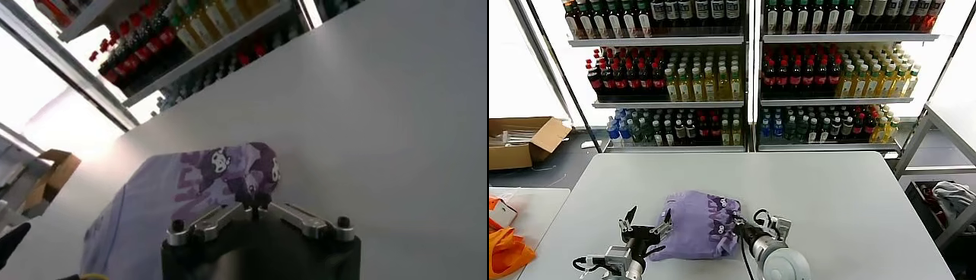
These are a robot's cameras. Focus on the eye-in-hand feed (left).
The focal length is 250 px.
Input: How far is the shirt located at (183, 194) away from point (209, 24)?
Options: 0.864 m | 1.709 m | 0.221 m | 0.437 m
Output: 0.864 m
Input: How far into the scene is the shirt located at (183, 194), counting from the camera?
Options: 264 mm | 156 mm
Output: 264 mm
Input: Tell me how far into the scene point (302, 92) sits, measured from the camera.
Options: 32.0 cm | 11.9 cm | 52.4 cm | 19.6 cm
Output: 32.0 cm
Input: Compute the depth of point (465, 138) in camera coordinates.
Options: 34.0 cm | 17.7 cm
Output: 17.7 cm
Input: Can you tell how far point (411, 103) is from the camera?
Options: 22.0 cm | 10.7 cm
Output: 22.0 cm
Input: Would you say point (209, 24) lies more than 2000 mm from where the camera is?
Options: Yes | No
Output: No
